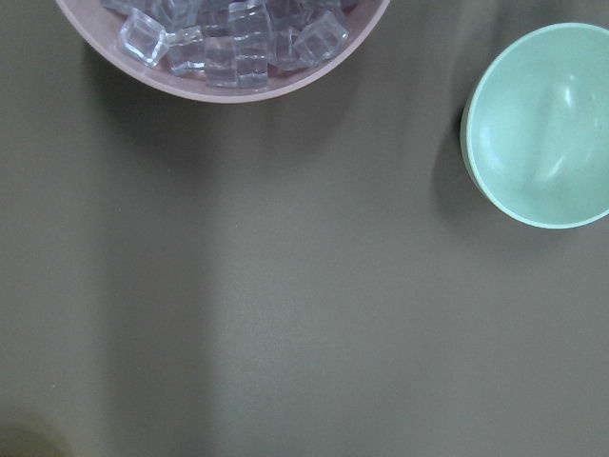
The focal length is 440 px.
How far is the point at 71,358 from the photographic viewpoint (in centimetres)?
35.4

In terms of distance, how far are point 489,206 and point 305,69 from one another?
19.0 cm

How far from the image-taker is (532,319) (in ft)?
1.220

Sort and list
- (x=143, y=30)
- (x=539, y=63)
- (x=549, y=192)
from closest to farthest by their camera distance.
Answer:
(x=143, y=30)
(x=539, y=63)
(x=549, y=192)

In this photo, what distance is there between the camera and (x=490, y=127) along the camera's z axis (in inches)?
13.29

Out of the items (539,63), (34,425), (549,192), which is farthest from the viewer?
(34,425)

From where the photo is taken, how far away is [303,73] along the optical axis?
0.259 m

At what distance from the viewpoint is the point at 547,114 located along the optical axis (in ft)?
1.106

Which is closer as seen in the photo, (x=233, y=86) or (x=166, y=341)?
(x=233, y=86)

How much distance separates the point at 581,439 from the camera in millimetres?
394

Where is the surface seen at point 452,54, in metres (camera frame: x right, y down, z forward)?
(0.111, -0.130, 0.333)

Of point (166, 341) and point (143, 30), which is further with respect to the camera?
point (166, 341)

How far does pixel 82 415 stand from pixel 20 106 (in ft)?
0.817

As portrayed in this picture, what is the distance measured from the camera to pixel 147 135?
329 millimetres

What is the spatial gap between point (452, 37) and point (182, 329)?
309 millimetres

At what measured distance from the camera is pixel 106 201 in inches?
13.19

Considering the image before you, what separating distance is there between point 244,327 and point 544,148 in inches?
10.89

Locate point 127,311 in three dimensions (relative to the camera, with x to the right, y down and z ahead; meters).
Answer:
(-0.142, 0.067, 0.350)

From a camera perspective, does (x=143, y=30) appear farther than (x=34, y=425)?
No

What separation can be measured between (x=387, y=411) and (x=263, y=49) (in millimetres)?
305

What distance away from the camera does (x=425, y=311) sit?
365 mm

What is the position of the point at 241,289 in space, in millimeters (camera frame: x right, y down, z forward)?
(-52, 50, 353)

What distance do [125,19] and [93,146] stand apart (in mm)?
102
